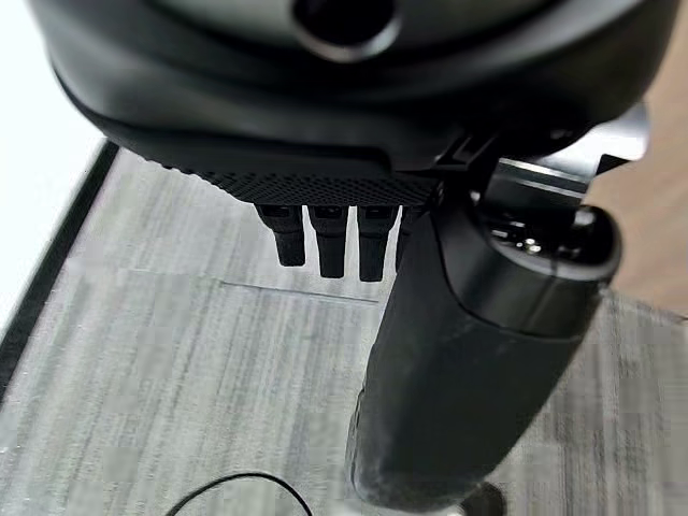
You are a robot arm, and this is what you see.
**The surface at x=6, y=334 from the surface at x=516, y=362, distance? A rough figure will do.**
That's roughly 0.82m.

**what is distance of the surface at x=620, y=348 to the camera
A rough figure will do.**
About 0.51m.

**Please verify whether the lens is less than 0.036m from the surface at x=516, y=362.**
No.

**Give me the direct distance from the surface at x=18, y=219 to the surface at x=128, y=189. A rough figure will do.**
Roughly 0.18m.

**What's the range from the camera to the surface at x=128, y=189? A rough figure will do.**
Somewhere near 0.68m.

